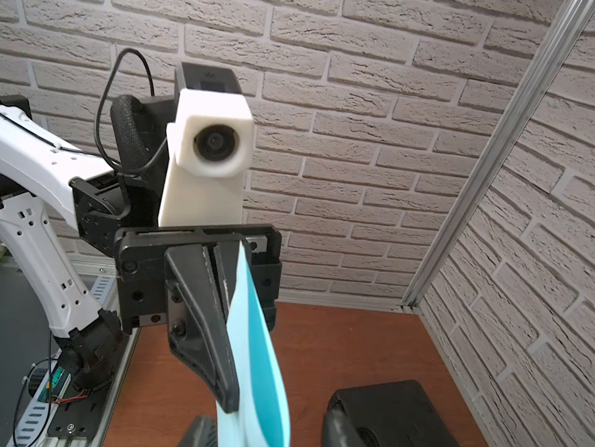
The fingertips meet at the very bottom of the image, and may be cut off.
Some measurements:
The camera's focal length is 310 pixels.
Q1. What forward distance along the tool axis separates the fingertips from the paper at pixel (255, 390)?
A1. Approximately 0.020 metres

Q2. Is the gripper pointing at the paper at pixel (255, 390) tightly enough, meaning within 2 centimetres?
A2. Yes

